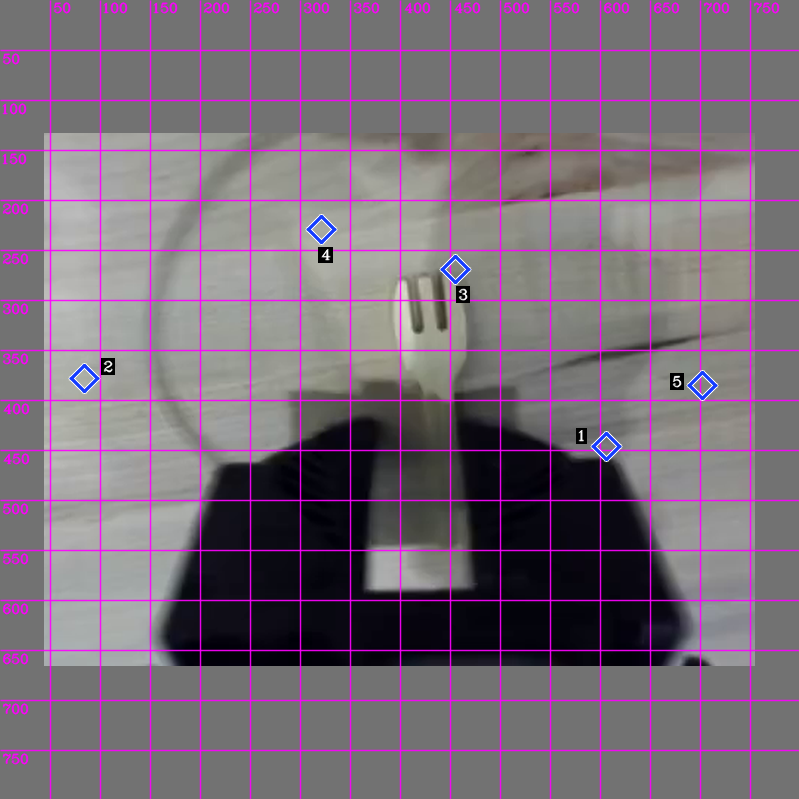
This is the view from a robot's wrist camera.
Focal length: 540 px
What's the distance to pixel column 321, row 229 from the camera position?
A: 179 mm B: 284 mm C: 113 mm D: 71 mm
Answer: A
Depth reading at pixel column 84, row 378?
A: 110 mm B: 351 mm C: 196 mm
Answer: C
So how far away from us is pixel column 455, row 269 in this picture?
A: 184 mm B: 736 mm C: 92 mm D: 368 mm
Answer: A
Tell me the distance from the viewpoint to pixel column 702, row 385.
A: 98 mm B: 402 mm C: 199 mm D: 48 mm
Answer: C
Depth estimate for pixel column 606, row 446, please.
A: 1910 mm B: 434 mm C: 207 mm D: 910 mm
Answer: C
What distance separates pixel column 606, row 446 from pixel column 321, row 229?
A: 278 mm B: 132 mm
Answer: B
